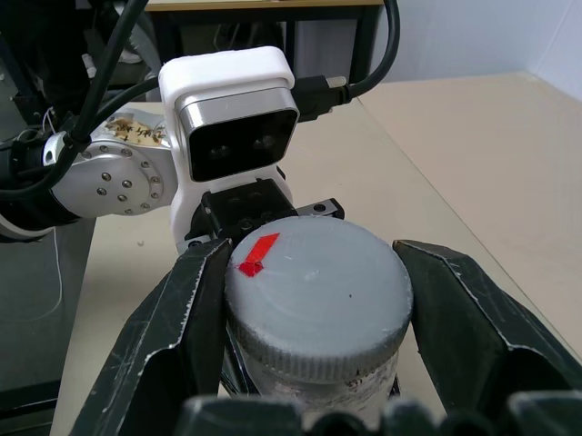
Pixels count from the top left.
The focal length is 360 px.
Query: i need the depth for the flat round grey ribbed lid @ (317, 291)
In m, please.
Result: 0.083 m
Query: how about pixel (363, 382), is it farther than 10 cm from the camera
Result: No
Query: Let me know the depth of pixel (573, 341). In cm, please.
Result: 29.0 cm
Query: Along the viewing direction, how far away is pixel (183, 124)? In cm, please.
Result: 12.6 cm
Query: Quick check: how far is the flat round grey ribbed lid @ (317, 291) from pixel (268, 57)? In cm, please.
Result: 9.0 cm
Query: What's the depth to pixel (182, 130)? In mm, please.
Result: 128 mm
